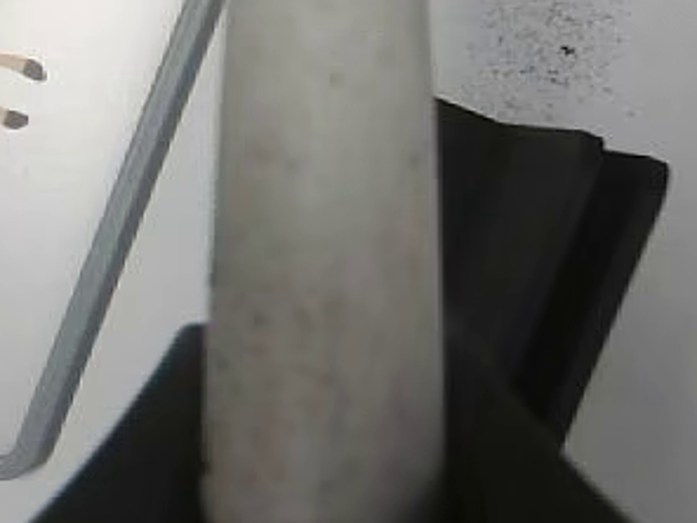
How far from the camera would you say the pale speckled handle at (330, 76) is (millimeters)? 86 mm
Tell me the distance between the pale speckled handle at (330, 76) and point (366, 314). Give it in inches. 0.7 in
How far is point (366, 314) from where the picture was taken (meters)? 0.085 m
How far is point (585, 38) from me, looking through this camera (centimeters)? 34.8 cm
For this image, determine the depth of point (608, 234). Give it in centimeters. 24.5 cm
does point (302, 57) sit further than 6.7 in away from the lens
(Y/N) N
